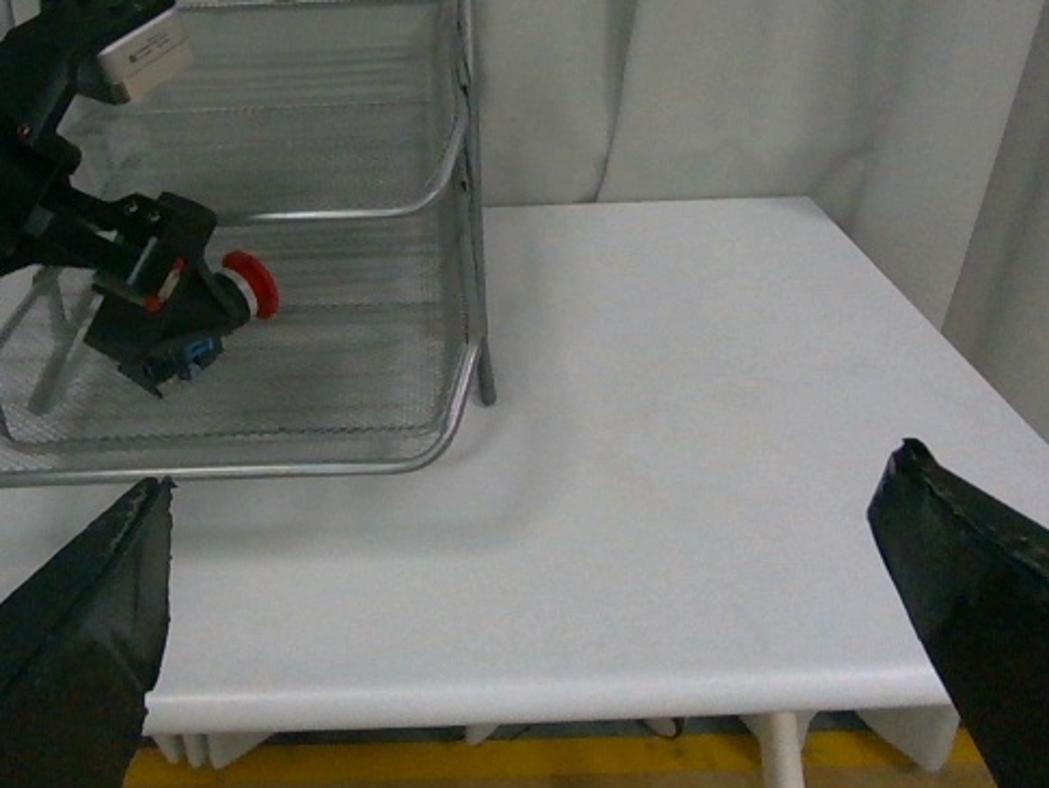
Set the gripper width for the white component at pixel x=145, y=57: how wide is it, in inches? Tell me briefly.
The real-world width of the white component at pixel x=145, y=57 is close to 0.8 inches.

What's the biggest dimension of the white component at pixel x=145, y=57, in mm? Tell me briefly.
Taking its longest dimension, the white component at pixel x=145, y=57 measures about 34 millimeters.

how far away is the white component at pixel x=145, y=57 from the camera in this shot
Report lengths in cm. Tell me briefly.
The z-distance from the camera to the white component at pixel x=145, y=57 is 29.9 centimeters.

